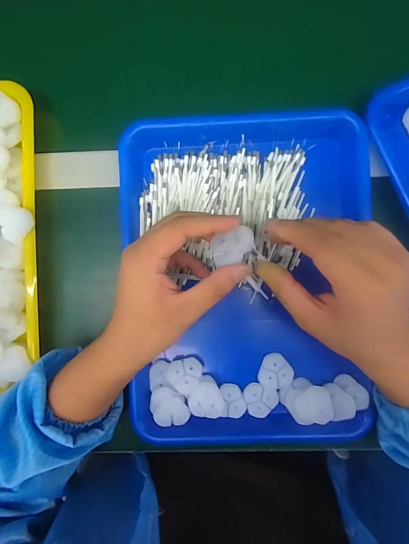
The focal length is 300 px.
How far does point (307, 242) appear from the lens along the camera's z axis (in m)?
0.212

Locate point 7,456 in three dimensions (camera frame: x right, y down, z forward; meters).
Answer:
(-0.160, 0.150, 0.245)

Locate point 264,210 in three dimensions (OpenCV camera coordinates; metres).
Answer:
(0.062, -0.064, 0.311)

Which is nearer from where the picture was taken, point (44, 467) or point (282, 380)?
point (44, 467)

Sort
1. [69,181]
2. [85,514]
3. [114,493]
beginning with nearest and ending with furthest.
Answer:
[85,514]
[114,493]
[69,181]

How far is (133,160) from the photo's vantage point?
312 mm

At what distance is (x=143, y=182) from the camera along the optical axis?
0.321 metres

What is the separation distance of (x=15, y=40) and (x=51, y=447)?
1.224m

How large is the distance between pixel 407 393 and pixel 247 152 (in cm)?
26.8

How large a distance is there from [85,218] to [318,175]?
0.268 m

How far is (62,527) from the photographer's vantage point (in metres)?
0.254

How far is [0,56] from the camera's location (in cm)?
100.9

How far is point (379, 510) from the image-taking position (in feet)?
0.916

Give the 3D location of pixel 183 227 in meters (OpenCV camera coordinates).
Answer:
(-0.016, -0.034, 0.226)

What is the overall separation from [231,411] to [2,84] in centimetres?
41.3

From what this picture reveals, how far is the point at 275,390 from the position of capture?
320mm

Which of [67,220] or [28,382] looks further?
[67,220]

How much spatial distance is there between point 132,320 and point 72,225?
0.175m

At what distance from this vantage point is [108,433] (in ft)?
0.914

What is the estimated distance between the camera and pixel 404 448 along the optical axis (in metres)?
0.277

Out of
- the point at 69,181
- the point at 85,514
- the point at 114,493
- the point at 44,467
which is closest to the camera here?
the point at 44,467

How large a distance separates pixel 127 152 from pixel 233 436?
323mm

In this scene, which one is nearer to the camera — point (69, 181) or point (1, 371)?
point (1, 371)
